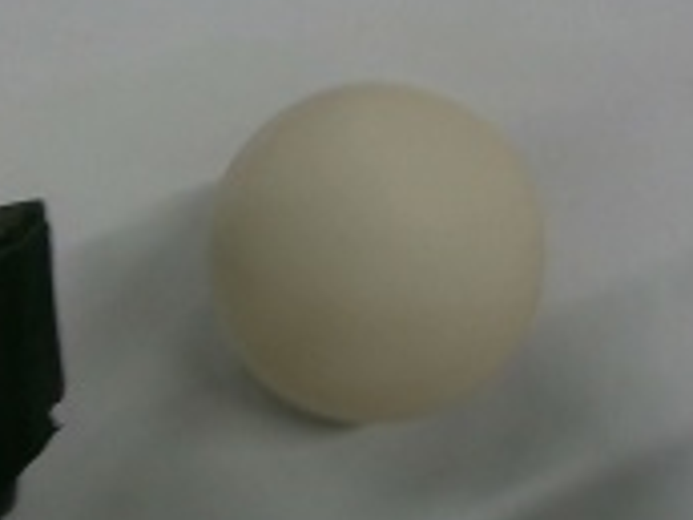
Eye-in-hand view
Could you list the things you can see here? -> Cream ball, pale surface, dark gripper-like piece at left edge
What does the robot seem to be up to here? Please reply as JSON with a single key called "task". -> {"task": "probably approaching a ball to pick it up"}
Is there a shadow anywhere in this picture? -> Yes, there is.
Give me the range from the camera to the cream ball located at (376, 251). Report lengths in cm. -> Around 9 centimeters
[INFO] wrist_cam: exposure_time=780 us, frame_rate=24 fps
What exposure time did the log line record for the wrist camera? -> The log line recorded an exposure time of 780 us.
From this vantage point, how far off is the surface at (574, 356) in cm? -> Around 12 centimeters
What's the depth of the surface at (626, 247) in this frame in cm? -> Around 13 centimeters
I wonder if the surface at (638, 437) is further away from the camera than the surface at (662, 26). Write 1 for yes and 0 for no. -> 0
